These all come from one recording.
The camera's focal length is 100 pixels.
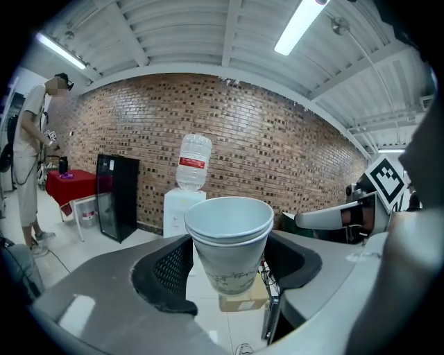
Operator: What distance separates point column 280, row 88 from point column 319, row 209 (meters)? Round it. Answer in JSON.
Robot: {"answer_m": 2.2}
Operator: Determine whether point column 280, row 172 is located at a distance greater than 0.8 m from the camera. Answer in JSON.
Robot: {"answer": true}
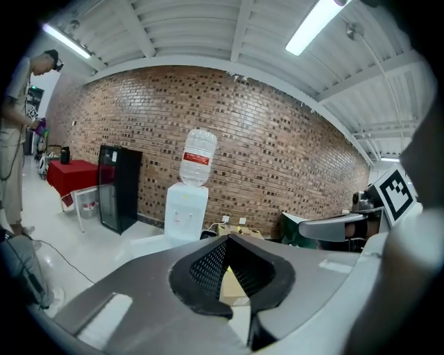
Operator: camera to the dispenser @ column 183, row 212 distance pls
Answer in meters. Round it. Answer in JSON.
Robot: {"answer_m": 0.7}
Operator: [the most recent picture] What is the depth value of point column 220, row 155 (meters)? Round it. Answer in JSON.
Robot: {"answer_m": 1.2}
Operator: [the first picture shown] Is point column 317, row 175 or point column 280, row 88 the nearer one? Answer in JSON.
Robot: {"answer": "point column 280, row 88"}
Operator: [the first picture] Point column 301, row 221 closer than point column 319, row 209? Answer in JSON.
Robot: {"answer": true}
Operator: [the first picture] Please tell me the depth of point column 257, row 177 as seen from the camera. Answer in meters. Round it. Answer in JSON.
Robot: {"answer_m": 1.3}
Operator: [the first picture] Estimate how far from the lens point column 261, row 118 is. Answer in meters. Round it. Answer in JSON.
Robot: {"answer_m": 1.2}
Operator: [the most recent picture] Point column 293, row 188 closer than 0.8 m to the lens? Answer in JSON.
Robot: {"answer": false}
